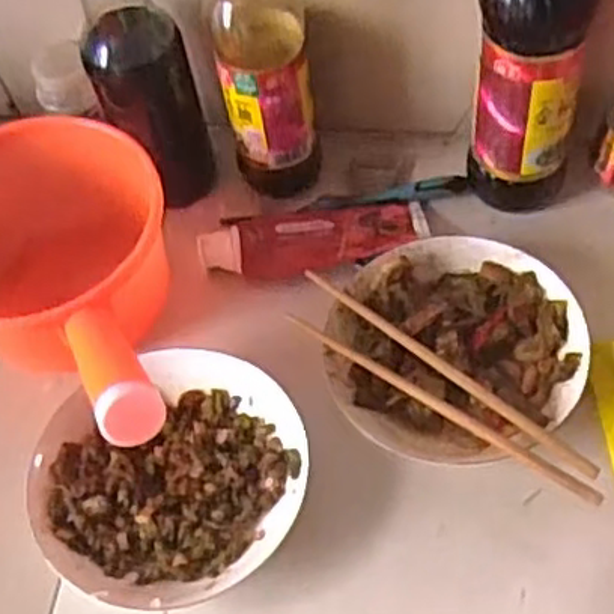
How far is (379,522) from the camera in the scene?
1.884 ft

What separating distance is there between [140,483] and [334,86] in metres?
0.332

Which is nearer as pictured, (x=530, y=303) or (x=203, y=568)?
(x=203, y=568)

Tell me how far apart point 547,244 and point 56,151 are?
366 millimetres

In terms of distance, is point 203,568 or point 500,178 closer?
point 203,568

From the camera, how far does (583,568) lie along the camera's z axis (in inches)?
21.01

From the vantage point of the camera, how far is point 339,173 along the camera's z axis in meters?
0.737

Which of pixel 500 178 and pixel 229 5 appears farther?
pixel 500 178

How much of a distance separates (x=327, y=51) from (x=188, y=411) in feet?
0.920

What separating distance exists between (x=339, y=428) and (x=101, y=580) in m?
0.173

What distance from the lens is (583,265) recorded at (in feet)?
2.205

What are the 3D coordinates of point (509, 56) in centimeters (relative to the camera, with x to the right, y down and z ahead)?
(12.7, -15.6, 58.1)

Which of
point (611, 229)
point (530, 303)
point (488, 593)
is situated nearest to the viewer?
point (488, 593)

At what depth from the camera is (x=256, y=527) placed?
56.0 cm

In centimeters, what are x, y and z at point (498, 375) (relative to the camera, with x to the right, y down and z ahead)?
(12.8, 4.6, 60.0)

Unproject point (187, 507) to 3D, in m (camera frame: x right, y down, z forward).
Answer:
(-0.074, 0.125, 0.567)

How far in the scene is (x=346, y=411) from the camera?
0.590 meters

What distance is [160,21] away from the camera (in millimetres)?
629

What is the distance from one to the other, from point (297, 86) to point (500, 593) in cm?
36.5

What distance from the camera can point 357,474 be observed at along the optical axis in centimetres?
58.5

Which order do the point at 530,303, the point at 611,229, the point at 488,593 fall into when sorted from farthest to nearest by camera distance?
the point at 611,229
the point at 530,303
the point at 488,593

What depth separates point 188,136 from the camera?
2.275ft

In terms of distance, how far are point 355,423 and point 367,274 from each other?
10.9 cm
